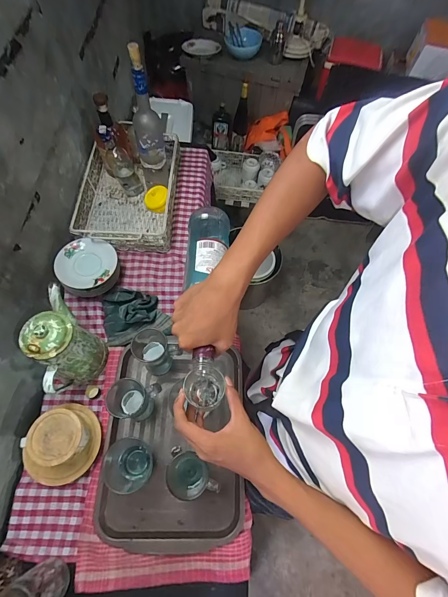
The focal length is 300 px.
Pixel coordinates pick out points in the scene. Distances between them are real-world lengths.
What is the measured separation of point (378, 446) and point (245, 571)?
0.557 meters

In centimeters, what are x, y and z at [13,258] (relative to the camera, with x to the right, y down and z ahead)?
(-43.7, -8.4, 61.3)

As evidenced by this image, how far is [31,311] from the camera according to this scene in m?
0.670

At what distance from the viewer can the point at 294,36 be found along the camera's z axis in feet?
4.676

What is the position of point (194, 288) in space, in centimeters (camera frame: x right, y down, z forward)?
(-4.0, -1.4, 40.0)

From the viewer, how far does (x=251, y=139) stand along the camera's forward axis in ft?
5.053

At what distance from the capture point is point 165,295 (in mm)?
812

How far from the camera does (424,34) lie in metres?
1.383

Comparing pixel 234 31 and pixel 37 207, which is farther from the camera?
pixel 234 31

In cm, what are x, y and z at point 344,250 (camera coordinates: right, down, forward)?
(77.9, -31.3, 191.4)

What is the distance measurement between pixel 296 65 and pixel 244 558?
79.17 inches

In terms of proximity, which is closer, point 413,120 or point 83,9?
point 413,120

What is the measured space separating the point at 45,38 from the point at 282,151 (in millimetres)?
1131

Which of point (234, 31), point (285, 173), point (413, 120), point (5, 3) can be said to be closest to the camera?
point (413, 120)

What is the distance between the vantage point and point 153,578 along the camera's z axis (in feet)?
1.872

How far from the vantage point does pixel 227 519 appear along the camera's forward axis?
0.606m

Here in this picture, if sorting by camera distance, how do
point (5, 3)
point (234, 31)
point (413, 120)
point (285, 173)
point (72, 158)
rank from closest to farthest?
point (413, 120)
point (285, 173)
point (5, 3)
point (72, 158)
point (234, 31)

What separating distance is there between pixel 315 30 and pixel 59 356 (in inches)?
76.45

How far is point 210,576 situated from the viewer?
0.576 metres

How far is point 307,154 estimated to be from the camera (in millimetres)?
364

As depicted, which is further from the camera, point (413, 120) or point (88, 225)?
point (88, 225)

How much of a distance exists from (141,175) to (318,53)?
1259 millimetres

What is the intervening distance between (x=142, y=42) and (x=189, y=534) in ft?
6.551
